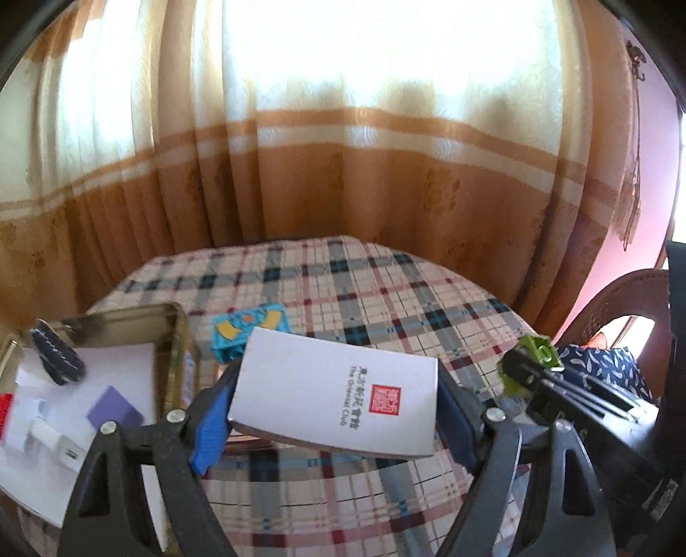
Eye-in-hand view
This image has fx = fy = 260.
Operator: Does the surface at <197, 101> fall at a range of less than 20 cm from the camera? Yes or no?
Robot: no
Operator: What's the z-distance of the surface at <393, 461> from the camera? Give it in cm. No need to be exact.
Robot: 14 cm
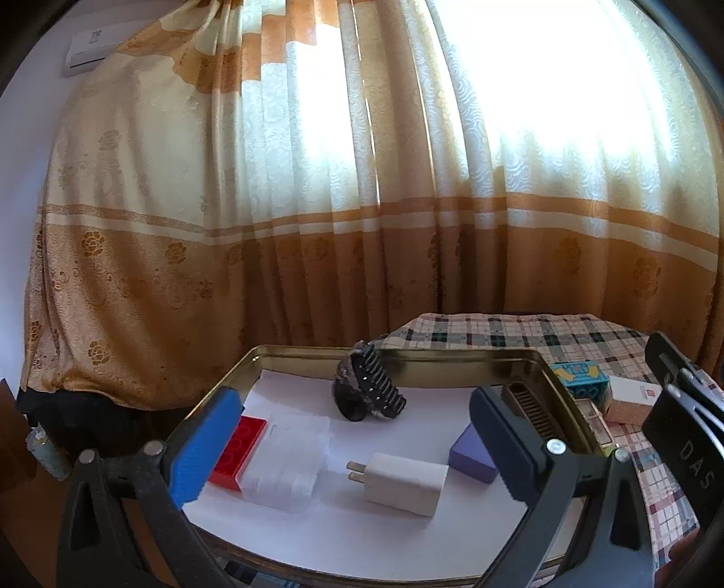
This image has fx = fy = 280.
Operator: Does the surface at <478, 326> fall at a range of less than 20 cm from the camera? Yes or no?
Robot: no
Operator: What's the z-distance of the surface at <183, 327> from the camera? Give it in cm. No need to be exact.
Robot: 84 cm
